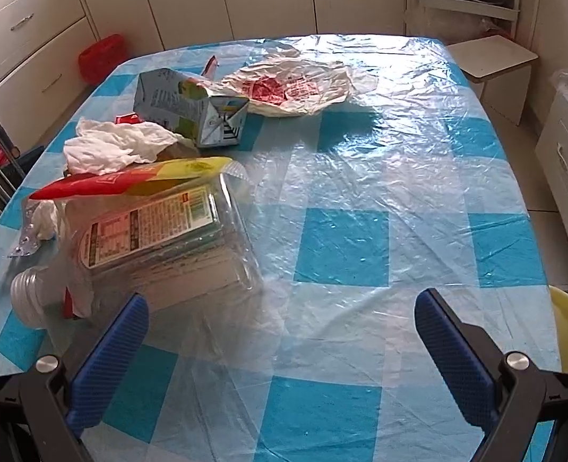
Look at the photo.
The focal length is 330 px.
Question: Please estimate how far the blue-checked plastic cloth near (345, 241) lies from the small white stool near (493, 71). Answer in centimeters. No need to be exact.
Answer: 72

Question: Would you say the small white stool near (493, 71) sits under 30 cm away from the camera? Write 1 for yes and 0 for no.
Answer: 0

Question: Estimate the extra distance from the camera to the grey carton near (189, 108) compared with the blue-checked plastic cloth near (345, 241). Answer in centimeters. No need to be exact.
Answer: 6

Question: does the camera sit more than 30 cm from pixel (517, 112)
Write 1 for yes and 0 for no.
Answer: 1

